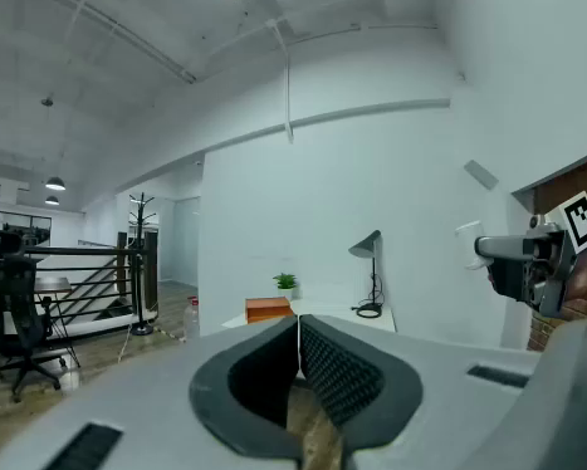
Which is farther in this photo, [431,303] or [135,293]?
[135,293]

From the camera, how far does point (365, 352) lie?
0.214ft

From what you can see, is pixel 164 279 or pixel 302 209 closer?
pixel 302 209

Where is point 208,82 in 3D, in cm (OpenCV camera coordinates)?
(-114.3, -200.7, 194.4)

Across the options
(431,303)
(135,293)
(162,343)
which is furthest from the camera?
(135,293)

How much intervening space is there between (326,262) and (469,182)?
112.2cm

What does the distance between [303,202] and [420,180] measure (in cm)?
83.8

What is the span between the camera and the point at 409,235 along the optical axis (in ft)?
3.636

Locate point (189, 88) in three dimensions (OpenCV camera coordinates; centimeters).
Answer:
(-153.6, -211.6, 211.2)

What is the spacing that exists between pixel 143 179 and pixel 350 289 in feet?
11.207

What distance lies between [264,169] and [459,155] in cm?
149.5

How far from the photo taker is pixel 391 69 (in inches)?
43.24

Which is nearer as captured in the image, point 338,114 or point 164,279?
point 338,114

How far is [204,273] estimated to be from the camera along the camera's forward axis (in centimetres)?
180.9

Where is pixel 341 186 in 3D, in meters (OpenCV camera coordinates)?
(0.341, -0.344, 1.298)

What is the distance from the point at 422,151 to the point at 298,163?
3.020 feet

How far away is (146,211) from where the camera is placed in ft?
14.713

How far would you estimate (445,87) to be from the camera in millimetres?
939

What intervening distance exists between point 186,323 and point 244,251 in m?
1.218

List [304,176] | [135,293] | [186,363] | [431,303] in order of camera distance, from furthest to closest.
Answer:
[135,293] → [304,176] → [431,303] → [186,363]

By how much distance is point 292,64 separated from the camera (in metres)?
1.457

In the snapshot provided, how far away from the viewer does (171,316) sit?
270.7cm

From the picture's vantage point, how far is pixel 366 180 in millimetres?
1229
